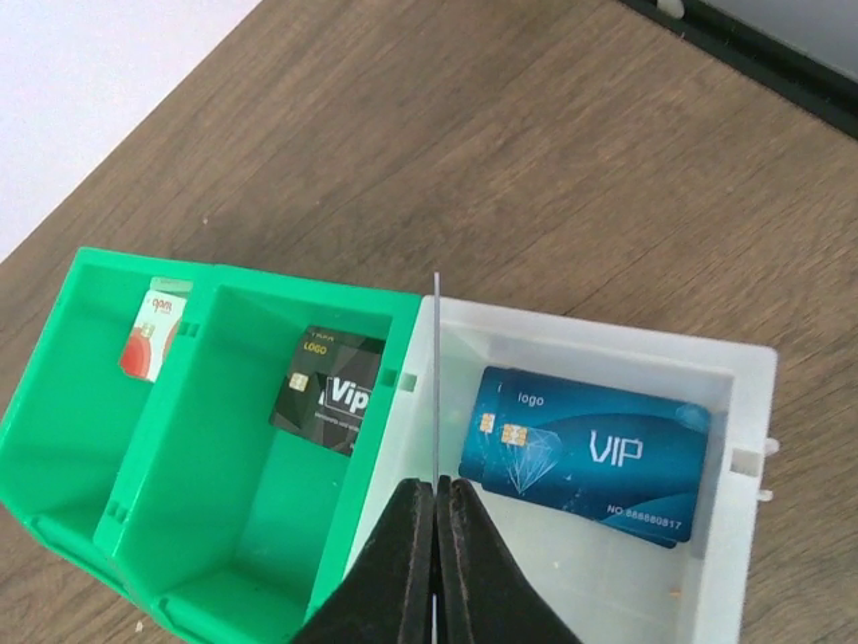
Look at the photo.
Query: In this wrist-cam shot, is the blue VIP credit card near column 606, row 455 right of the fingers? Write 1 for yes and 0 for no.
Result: 1
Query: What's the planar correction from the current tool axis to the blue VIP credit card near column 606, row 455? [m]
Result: Right 0.073 m, then down 0.072 m
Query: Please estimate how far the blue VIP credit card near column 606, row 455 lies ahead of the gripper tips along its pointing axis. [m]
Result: About 0.103 m
